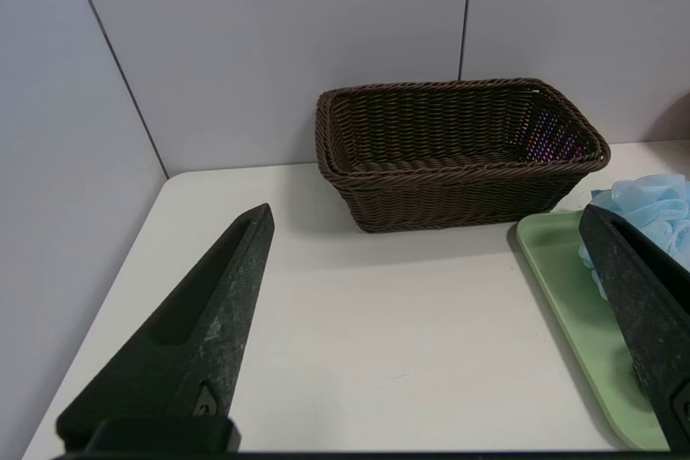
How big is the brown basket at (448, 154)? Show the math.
True size: about 29.1 cm
Opposite edges: (318, 161), (605, 143)
Apparent size = sqrt((605 - 318)^2 + (161 - 143)^2) = 288 px
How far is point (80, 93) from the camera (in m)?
0.406
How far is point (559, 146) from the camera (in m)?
0.485
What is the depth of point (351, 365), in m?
0.348
